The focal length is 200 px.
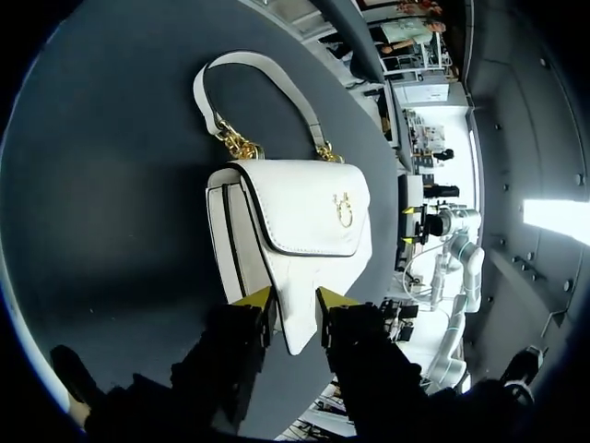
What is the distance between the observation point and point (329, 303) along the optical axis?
3.75 inches

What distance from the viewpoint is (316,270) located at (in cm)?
14.0

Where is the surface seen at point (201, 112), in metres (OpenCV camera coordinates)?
(-0.073, -0.084, 0.124)

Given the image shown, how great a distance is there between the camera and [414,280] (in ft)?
12.363

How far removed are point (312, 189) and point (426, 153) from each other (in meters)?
5.505

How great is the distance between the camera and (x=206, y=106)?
116mm

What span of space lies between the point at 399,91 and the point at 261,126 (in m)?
4.917

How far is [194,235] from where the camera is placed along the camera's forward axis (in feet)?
0.425

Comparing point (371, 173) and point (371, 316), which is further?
point (371, 173)

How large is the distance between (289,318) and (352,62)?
137.9 centimetres

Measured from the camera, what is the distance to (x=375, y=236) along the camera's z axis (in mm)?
533

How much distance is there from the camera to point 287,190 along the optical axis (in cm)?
12.1

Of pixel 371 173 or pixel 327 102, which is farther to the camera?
pixel 371 173

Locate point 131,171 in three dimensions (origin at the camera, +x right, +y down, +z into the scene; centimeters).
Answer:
(-10.3, -3.1, 8.8)

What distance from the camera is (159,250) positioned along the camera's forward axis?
10.8cm

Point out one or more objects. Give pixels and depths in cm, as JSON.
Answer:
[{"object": "white strap", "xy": [277, 73], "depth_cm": 17.7}, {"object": "gold clasp", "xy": [343, 210], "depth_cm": 16.9}, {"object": "white bag", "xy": [295, 222], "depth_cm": 12.1}]

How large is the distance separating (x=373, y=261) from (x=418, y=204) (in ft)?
4.601

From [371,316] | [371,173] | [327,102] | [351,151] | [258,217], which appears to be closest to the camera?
[371,316]
